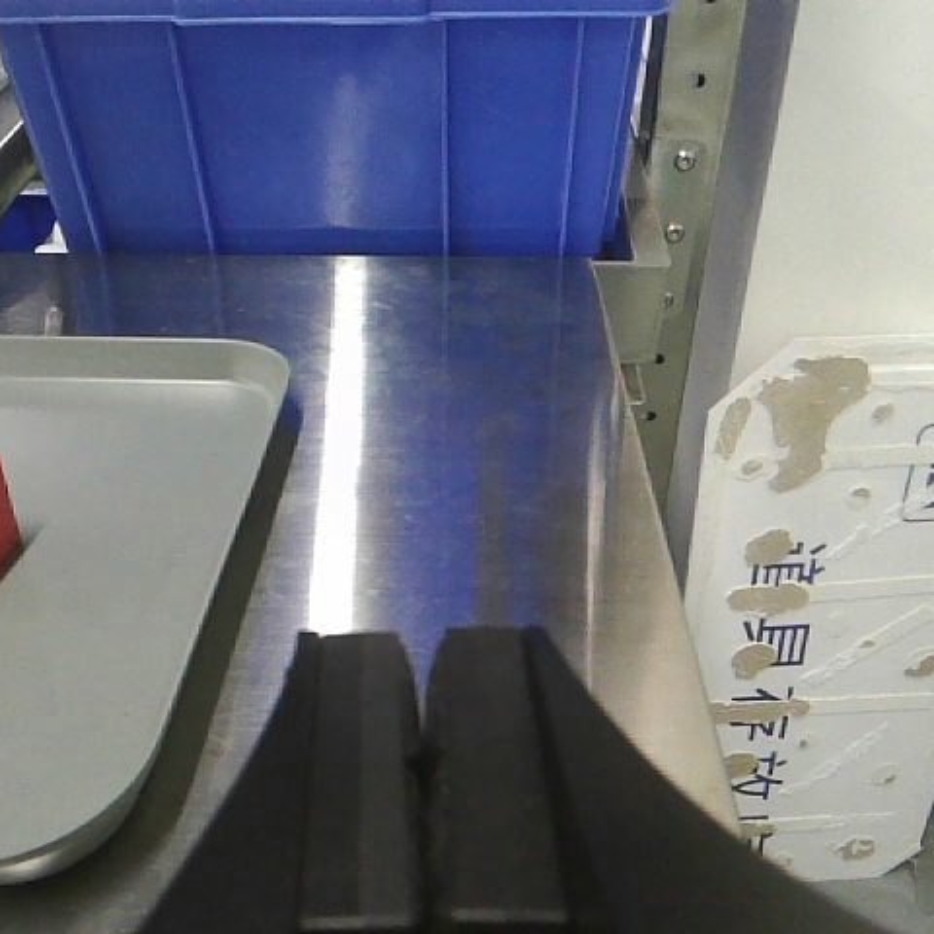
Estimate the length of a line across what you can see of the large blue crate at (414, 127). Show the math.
True span ≈ 31.0 cm
Opposite edges: (30, 127), (629, 127)
Apparent span = 629 − 30 = 599 px
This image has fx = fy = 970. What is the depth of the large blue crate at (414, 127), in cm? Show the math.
Distance from the camera = focal length × true span ÷ apparent span = 970 × 31.0 ÷ 599 = 50.2 cm
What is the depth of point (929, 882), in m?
1.042
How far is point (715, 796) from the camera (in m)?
0.237
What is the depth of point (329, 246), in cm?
54.7
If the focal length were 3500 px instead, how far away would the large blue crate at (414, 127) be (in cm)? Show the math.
Distance from the camera = focal length × true span ÷ apparent span = 3500 × 31.0 ÷ 599 = 181.1 cm
